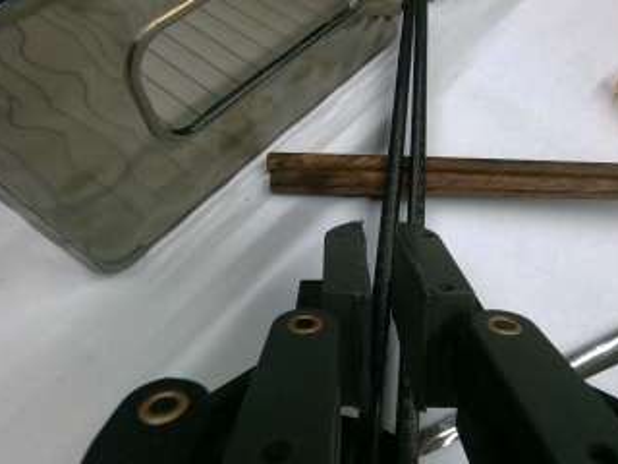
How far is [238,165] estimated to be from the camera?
5.51 inches

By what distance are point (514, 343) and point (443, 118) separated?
11.3 centimetres

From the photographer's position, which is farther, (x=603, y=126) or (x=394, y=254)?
(x=603, y=126)

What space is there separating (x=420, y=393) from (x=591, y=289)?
0.272 ft

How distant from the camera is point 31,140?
0.08 metres

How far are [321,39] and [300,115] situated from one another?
0.03m

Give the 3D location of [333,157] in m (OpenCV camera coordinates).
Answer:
(0.008, -0.024, 0.137)

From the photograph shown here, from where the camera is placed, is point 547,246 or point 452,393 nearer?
point 452,393

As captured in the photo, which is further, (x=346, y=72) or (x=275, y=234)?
(x=346, y=72)

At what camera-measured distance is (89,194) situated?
0.329ft

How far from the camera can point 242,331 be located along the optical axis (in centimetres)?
12.0

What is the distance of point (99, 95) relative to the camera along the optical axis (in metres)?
0.09

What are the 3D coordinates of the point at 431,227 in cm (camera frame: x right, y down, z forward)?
(4.0, -0.2, 13.3)

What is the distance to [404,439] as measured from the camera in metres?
0.08

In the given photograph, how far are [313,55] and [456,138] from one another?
5.9cm

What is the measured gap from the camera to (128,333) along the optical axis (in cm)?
12.0

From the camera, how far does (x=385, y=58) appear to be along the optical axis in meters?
0.17

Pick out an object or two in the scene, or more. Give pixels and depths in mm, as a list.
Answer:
- brown chopsticks [512,178]: 128 mm
